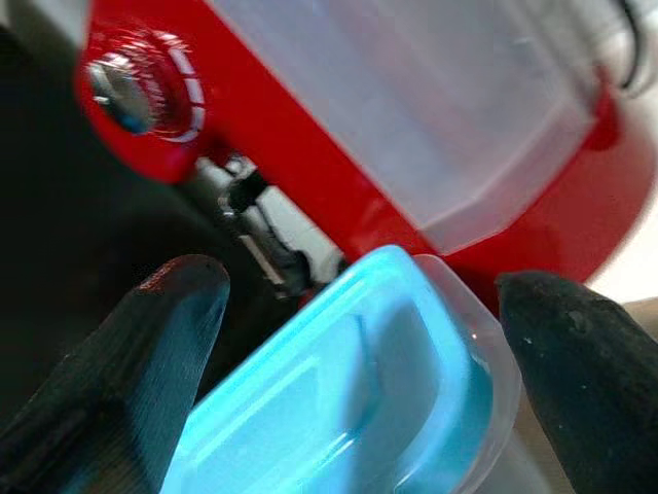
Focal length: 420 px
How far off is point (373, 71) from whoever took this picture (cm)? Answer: 18.7
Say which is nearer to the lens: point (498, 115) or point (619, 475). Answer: point (619, 475)
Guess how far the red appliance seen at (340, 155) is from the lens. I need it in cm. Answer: 20.9
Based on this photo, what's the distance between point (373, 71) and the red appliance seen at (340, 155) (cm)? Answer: 4.2
